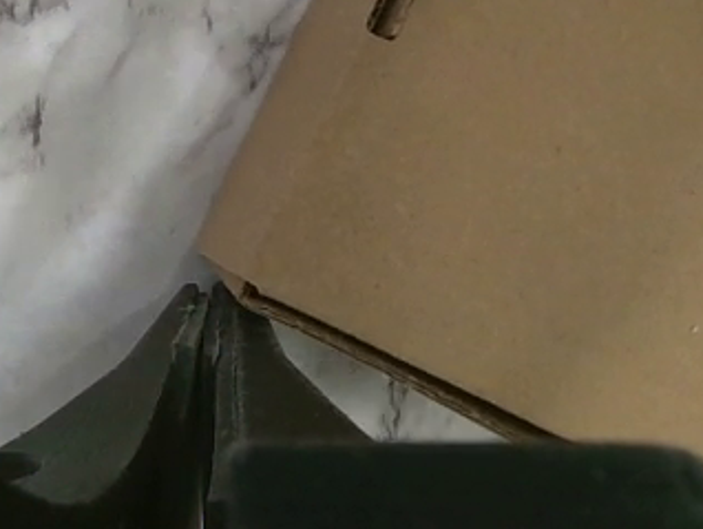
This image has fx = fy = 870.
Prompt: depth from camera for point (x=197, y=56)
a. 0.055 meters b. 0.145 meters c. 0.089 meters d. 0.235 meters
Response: b

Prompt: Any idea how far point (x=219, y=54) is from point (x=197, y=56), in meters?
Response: 0.004 meters.

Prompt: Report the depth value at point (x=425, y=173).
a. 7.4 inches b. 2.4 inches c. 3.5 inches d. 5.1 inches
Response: d

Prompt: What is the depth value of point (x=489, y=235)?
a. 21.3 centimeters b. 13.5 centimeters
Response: b

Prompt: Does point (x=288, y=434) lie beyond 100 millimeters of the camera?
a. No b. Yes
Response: a

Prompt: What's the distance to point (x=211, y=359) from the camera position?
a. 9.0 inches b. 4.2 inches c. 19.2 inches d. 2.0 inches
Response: b

